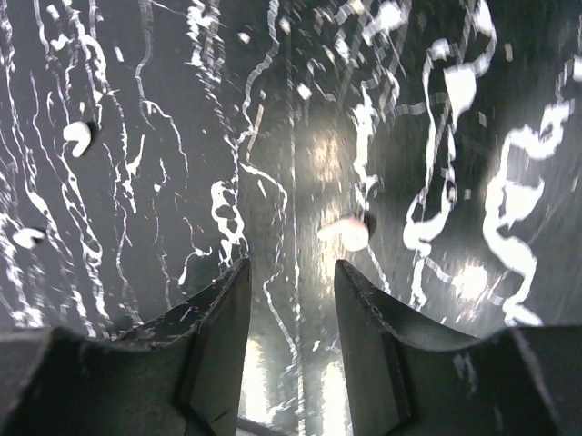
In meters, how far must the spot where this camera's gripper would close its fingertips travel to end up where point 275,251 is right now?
0.090

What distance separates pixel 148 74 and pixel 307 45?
0.386 feet

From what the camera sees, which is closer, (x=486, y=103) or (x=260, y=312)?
(x=486, y=103)

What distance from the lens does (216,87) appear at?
8.73 inches

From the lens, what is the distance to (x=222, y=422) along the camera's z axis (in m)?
0.093

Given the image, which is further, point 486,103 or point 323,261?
point 323,261

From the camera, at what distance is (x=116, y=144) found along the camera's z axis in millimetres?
272

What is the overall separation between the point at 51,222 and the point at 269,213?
0.241 m

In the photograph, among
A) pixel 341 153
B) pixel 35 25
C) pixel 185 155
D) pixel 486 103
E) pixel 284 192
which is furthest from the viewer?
pixel 35 25

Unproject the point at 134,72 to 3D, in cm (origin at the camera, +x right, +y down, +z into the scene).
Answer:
(-11.1, -10.4, 24.5)

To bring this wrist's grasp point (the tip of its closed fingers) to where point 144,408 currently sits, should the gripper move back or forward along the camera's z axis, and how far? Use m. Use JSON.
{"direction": "back", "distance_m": 0.095}

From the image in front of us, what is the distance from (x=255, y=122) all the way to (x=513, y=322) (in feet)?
0.600

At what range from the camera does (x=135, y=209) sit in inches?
11.15

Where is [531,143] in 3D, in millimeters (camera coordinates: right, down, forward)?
(109, -36, 162)

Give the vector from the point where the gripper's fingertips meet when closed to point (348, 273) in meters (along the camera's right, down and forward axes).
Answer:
(0.021, -0.001, -0.025)

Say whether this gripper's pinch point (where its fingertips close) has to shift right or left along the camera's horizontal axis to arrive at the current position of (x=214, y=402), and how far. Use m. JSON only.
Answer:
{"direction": "left", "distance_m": 0.017}

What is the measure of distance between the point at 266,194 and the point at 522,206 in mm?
141

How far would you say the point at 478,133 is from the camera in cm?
16.9

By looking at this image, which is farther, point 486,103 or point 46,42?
point 46,42

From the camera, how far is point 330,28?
18.4cm

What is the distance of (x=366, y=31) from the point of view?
0.178 m

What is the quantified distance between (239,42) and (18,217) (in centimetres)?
30.7

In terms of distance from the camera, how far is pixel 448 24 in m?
0.162

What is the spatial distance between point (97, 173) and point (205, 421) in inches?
10.60

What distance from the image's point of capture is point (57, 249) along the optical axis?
1.130ft

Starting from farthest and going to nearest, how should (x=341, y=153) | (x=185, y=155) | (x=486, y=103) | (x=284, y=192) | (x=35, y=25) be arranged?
1. (x=35, y=25)
2. (x=185, y=155)
3. (x=284, y=192)
4. (x=341, y=153)
5. (x=486, y=103)

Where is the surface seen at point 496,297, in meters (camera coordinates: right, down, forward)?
(0.107, 0.040, 0.187)
